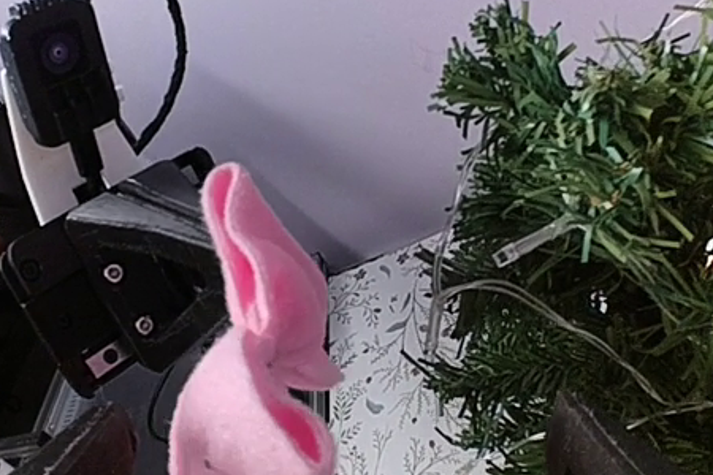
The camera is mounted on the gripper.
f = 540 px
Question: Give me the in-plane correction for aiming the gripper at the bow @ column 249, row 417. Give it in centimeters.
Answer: left 1.6 cm / up 0.9 cm

